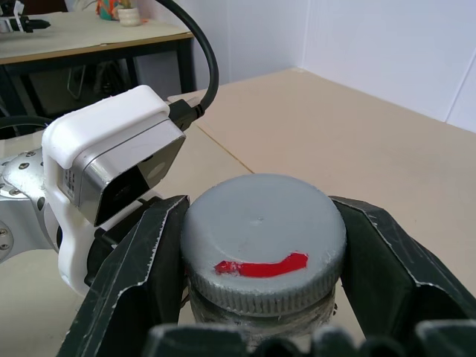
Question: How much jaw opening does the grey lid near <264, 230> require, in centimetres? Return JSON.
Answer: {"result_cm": 4.4}

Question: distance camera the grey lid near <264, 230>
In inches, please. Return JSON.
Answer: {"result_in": 3.1}

